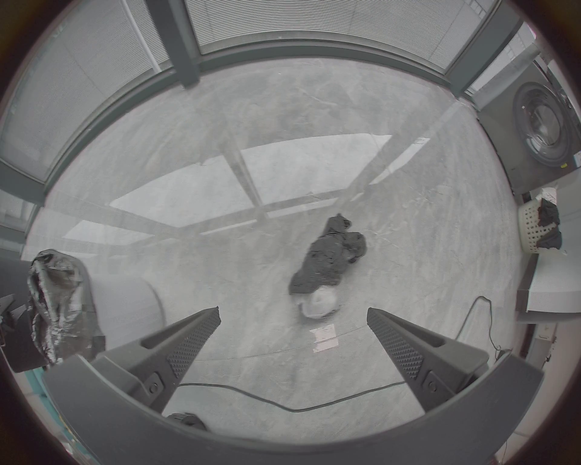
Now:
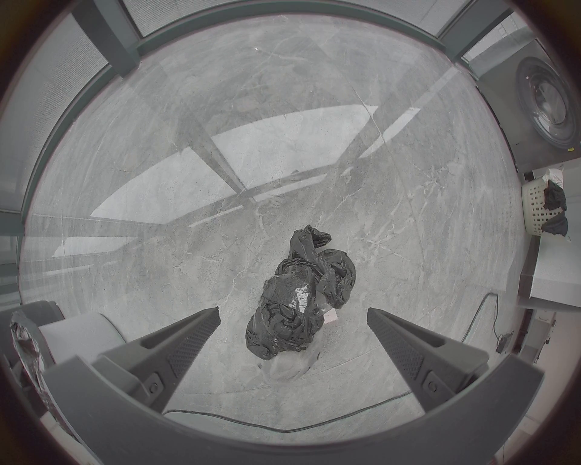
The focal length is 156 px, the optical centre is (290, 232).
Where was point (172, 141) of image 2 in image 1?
[242, 150]
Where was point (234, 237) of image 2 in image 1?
[286, 220]
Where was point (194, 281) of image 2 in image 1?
[250, 249]
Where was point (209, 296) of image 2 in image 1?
[260, 261]
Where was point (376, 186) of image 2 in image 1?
[380, 197]
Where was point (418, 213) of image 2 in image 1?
[411, 219]
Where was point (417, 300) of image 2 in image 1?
[412, 285]
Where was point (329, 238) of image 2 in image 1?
[349, 224]
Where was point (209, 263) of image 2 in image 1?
[265, 236]
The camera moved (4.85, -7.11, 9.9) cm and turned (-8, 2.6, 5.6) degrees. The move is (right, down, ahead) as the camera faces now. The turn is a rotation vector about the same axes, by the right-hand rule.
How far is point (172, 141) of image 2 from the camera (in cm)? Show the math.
Match in image 1: (242, 150)
Lens distortion: too large to triangulate
Depth ≈ 19.5 cm
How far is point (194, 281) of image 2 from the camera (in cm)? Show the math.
Match in image 1: (250, 249)
Lens distortion: too large to triangulate
Depth ≈ 19.7 cm
